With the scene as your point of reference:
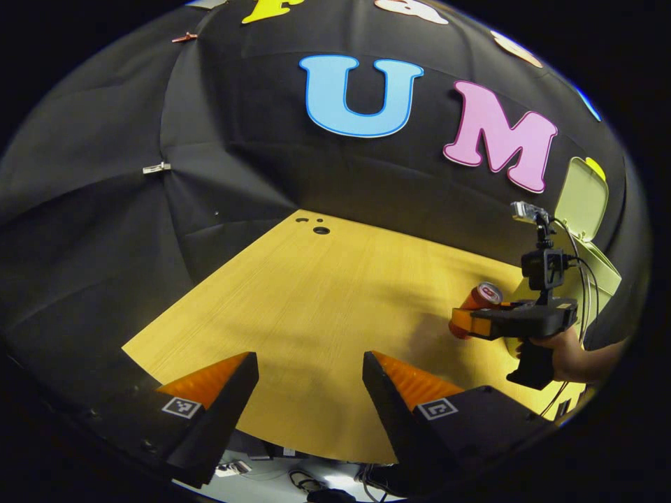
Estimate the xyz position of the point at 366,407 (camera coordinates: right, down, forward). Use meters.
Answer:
(0.054, 0.253, 0.246)

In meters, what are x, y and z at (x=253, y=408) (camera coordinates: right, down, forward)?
(-0.102, 0.241, 0.215)

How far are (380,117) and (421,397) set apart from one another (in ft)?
2.096

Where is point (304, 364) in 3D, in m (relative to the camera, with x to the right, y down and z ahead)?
(-0.043, 0.198, 0.303)

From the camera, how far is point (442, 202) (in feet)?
2.028

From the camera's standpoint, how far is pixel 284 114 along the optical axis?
0.525m

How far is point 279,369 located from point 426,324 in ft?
0.993

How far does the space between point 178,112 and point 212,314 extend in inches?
25.56

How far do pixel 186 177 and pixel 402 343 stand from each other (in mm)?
759

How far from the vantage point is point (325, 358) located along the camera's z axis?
1.053 ft

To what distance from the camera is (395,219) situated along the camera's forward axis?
706 millimetres

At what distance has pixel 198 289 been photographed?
396 mm

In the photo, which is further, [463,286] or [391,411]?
[463,286]

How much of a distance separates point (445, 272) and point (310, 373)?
489 millimetres

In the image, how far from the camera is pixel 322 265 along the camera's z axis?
549 mm

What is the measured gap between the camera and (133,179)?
1.271 ft

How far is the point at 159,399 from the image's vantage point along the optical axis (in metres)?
0.056

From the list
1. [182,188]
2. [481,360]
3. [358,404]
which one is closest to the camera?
[358,404]

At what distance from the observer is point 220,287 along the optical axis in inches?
16.37

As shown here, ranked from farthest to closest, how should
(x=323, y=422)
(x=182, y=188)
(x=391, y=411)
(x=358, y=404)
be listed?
(x=182, y=188) > (x=358, y=404) > (x=323, y=422) > (x=391, y=411)

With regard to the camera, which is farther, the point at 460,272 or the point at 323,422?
the point at 460,272

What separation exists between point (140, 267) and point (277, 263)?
0.458m

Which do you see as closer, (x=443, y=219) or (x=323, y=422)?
(x=323, y=422)
